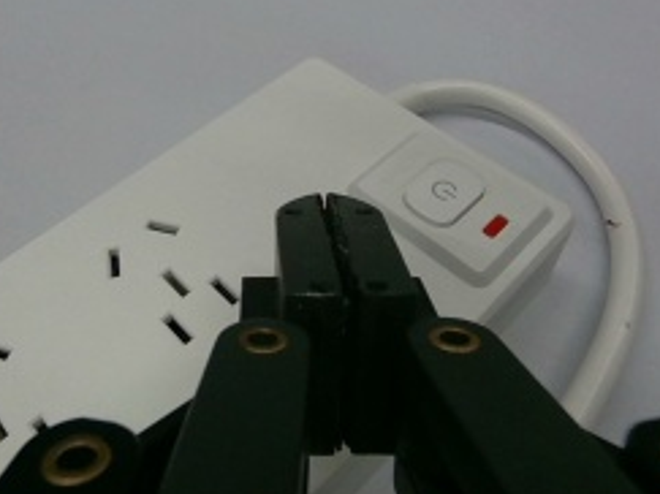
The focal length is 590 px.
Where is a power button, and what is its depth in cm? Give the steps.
Location: (444, 191)
Opposite edges: (423, 171), (463, 211)
Span in the image = √((463 - 423)² + (211 - 171)²) = 57 px
Actual span ≈ 1.4 cm
Distance = focal length · actual span / span in the image = 590 · 1.4 / 57 = 14.5 cm
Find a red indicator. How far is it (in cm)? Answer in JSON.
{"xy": [495, 226], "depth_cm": 12.8}
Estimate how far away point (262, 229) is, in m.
0.133
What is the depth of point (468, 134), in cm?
18.1
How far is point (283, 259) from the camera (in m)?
0.087
